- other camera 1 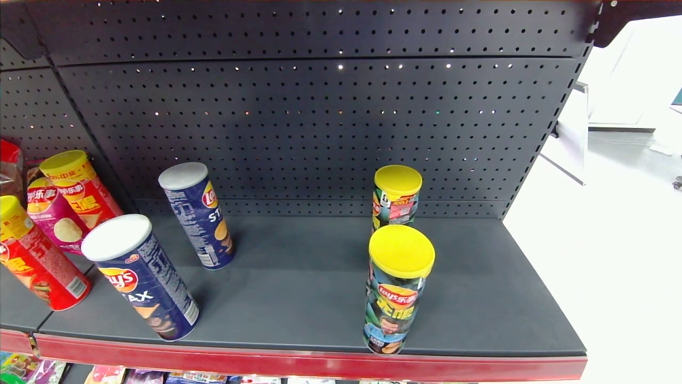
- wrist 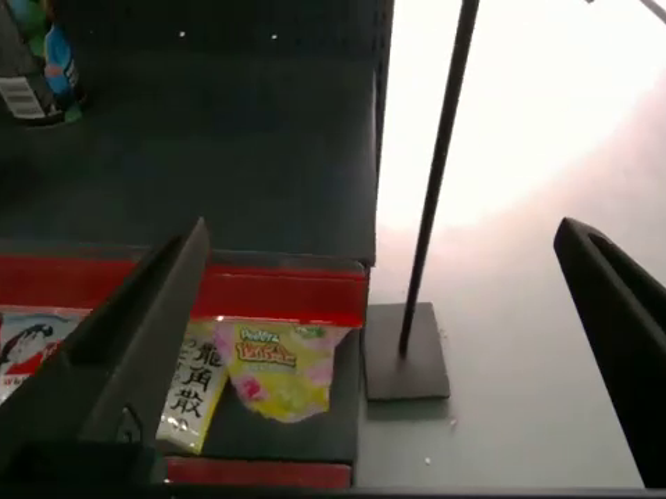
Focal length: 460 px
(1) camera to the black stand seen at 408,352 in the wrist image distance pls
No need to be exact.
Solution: 1.2 m.
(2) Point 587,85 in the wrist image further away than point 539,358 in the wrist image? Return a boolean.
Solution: True
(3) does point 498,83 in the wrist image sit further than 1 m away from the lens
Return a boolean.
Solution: True
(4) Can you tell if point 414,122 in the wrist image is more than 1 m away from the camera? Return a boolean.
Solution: True
